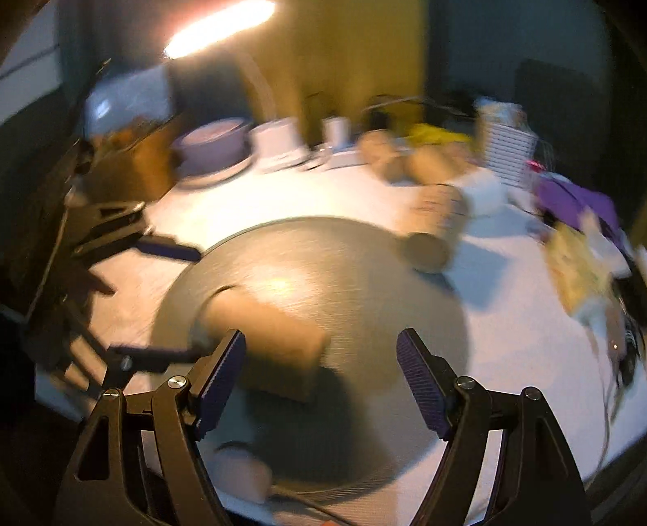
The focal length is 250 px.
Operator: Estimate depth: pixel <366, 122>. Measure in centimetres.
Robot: 42.4 centimeters
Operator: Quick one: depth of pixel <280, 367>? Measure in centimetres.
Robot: 14.2 centimeters
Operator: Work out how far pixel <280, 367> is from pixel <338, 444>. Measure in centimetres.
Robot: 7.5 centimeters
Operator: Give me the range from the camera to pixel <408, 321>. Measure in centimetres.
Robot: 21.1 centimeters
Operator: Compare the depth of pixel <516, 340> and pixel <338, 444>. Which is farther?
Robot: pixel <516, 340>
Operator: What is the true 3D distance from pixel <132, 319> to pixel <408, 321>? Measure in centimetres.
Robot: 30.1 centimeters
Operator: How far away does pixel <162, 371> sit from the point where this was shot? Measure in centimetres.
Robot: 12.2 centimeters
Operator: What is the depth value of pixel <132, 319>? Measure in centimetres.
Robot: 22.8 centimeters
